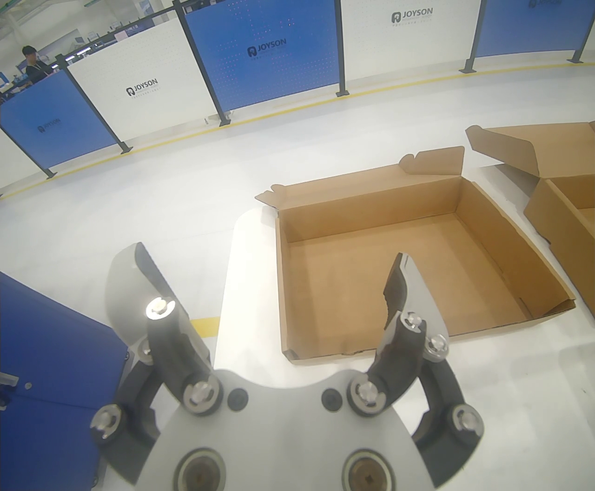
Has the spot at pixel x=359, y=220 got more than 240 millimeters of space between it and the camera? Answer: yes
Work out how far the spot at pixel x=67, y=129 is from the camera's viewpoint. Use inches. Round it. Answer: 113 inches
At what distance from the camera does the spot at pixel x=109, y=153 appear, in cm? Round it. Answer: 321 centimeters
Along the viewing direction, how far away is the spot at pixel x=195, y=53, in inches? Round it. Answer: 92 inches
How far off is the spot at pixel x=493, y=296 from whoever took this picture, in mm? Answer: 285 millimeters
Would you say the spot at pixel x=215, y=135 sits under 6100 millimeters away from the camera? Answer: yes
